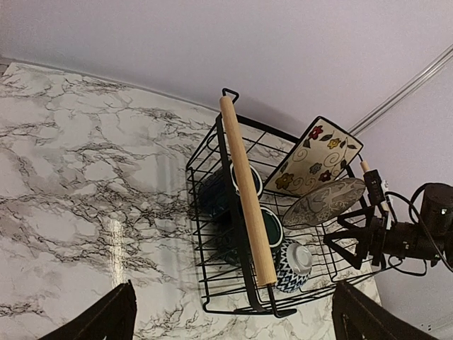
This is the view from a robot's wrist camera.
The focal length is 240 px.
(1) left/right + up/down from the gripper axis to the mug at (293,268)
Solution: The gripper should go 11.2 cm to the right and 23.8 cm down.
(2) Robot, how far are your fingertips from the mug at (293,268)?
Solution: I'd put it at 35.3 cm.
